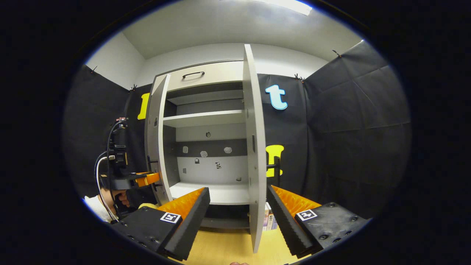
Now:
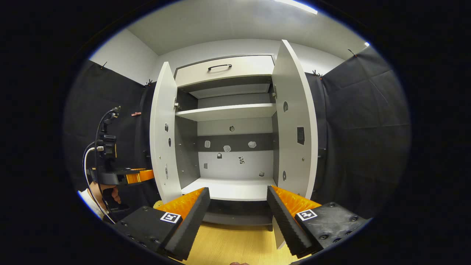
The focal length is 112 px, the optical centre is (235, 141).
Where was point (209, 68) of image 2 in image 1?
[184, 76]
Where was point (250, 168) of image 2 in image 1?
[227, 173]
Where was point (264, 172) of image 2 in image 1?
[241, 176]
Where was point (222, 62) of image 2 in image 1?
[196, 69]
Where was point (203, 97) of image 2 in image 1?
[181, 104]
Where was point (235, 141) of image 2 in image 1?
[212, 147]
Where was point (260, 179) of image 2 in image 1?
[237, 183]
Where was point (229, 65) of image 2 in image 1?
[202, 73]
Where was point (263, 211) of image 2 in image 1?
[240, 215]
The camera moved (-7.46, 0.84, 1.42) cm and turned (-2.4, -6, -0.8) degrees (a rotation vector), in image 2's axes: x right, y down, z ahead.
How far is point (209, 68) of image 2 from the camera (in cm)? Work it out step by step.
Match in image 1: (184, 76)
Lens distortion: too large to triangulate
Estimated depth ≈ 37.2 cm
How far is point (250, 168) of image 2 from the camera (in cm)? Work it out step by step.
Match in image 1: (227, 173)
Lens distortion: too large to triangulate
Estimated depth ≈ 65.4 cm
